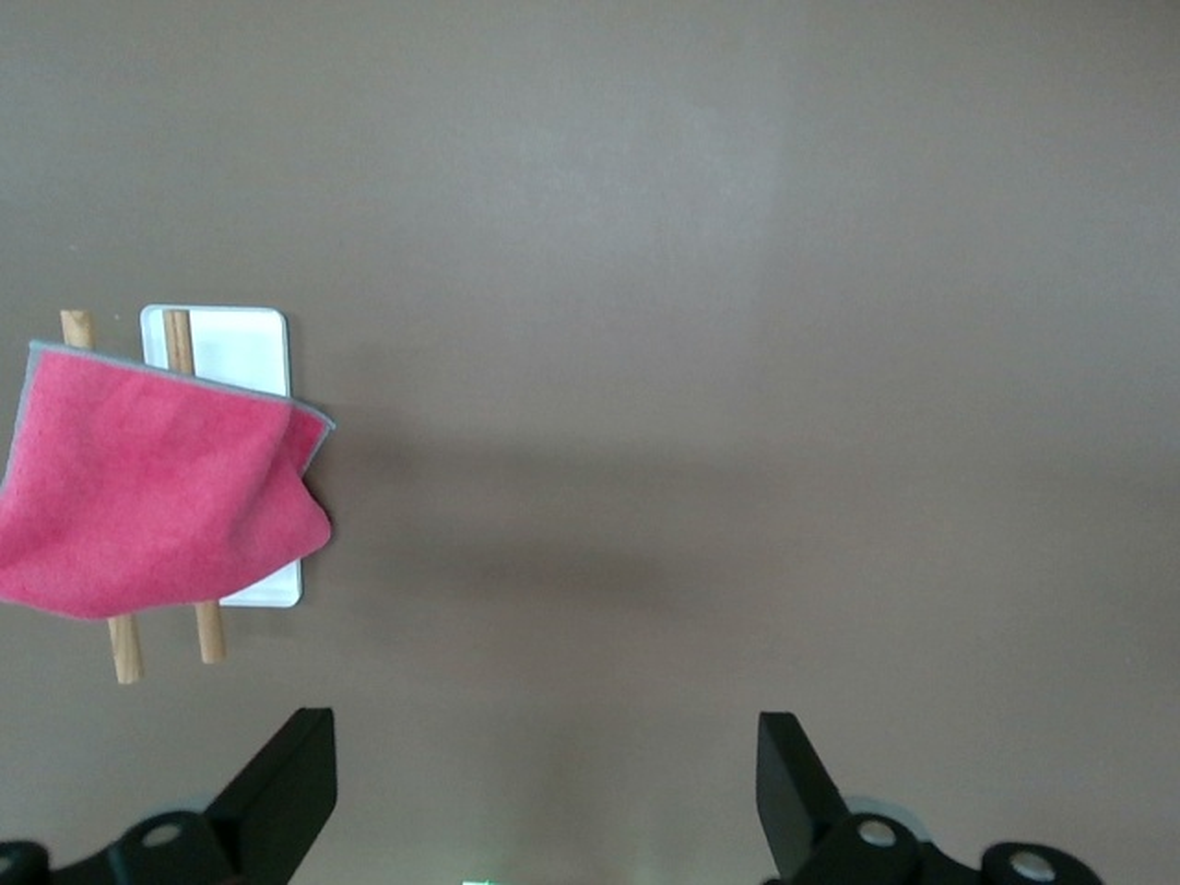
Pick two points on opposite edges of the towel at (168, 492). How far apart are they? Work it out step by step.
True span ≈ 14.5 cm
Opposite edges: (144, 608), (193, 379)
Apparent span = sqrt((193 - 144)^2 + (608 - 379)^2) = 234 px
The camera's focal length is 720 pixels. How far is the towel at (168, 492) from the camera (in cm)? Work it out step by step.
Depth = focal length * true span / apparent span = 720 * 14.5 / 234 = 44.6 cm
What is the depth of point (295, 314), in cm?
53.8
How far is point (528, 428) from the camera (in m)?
0.559
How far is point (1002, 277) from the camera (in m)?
0.534
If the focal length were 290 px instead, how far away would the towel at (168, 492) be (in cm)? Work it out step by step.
Depth = focal length * true span / apparent span = 290 * 14.5 / 234 = 18.0 cm
